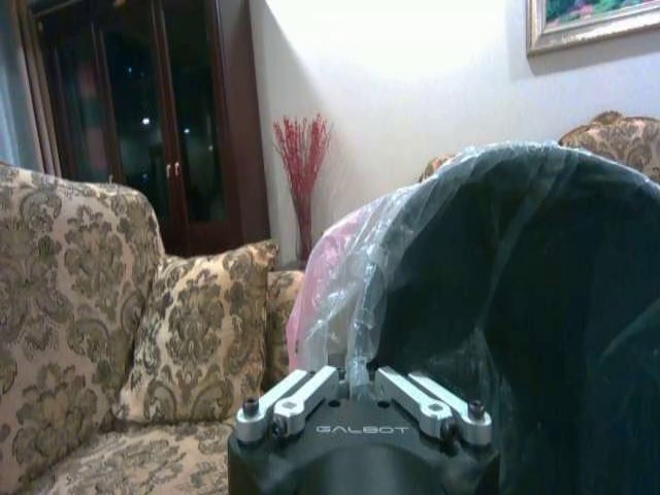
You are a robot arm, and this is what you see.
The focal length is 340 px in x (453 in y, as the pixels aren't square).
**Question:** I want to know how far the point at (472, 101) is from the camera.
**Answer:** Estimated at 2.05 m.

**Question:** Find the distance between the point at (566, 410) and the camera.
**Answer:** The camera is 0.26 m from the point at (566, 410).

**Question:** Quick one: depth of the point at (172, 341)?
**Answer:** I'd say 0.91 m.

**Question:** What depth does the camera see the point at (349, 93) at?
**Answer:** About 2.26 m from the camera.

**Question:** Which is closer to where the photo was taken from, the point at (552, 393) or the point at (630, 71)?
**Answer:** The point at (552, 393) is in front.

**Question:** Camera distance of the point at (224, 165)?
**Answer:** Roughly 2.15 m from the viewpoint.

